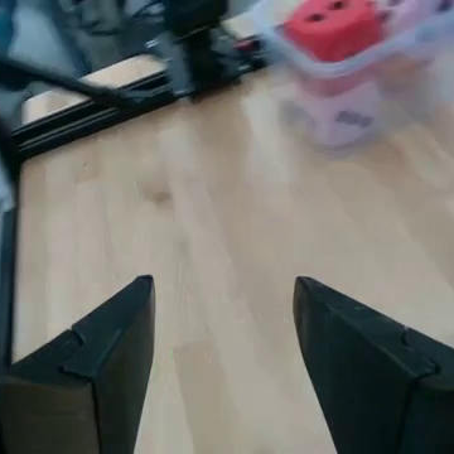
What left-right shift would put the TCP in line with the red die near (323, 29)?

12.4 cm to the right

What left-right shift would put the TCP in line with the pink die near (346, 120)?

17.5 cm to the right

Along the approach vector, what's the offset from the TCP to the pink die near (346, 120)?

~40.7 cm

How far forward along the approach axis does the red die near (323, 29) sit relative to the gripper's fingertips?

~36.2 cm

